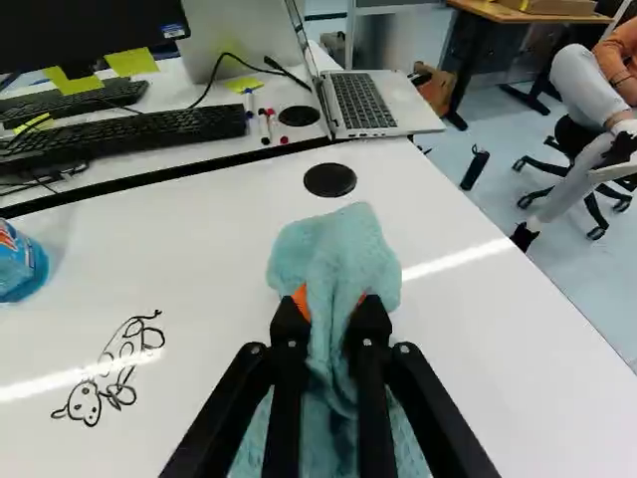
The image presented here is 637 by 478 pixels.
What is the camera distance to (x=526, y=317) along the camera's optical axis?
10.40 inches

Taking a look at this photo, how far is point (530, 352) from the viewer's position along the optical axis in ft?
0.797

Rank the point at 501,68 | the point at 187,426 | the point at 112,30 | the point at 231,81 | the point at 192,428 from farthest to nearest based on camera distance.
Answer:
1. the point at 501,68
2. the point at 231,81
3. the point at 112,30
4. the point at 187,426
5. the point at 192,428

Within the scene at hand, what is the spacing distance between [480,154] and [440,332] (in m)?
1.464

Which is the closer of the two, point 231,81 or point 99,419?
point 99,419

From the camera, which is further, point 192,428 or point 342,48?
point 342,48

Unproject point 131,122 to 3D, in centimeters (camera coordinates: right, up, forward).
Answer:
(-37.9, 24.2, 45.3)

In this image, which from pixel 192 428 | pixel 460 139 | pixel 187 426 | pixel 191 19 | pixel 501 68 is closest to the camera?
pixel 192 428

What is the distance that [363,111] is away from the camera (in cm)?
50.4

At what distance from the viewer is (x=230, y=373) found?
0.111 m

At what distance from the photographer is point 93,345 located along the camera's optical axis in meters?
0.249

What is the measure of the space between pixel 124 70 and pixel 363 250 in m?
0.612

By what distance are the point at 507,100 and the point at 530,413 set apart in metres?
3.043

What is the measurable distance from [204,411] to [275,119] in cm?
51.1

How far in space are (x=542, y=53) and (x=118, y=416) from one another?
3.681 meters

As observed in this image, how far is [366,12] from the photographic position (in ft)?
5.477

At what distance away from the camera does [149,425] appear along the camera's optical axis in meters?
0.208

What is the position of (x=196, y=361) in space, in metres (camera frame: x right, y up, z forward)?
(-0.133, -0.116, 0.240)

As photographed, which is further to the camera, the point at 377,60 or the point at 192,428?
the point at 377,60

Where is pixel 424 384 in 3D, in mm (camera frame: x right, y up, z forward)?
(43, -60, 104)

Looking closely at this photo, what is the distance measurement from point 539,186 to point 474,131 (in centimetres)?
69.5

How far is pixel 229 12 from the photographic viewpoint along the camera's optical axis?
0.505 meters

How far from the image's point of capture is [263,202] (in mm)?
374
